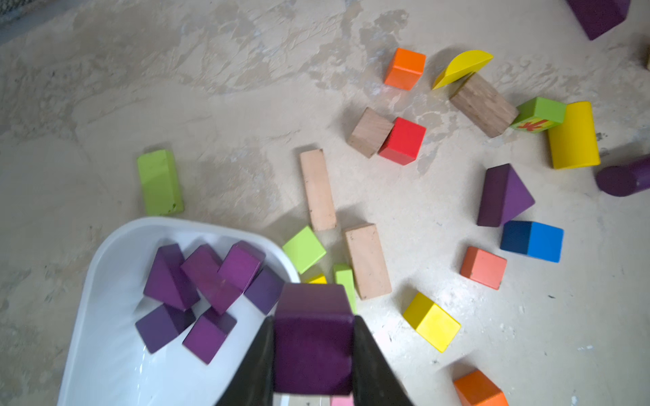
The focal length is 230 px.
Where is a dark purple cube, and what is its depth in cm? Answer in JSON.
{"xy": [204, 340], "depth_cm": 19.6}
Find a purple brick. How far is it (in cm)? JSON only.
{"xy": [315, 317], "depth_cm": 8.2}
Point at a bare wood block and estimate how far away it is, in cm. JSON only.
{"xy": [477, 99], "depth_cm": 22.3}
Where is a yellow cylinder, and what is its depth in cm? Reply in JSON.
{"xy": [572, 137], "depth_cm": 21.3}
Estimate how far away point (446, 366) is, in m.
0.223
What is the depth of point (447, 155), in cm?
23.5
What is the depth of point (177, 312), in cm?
20.6
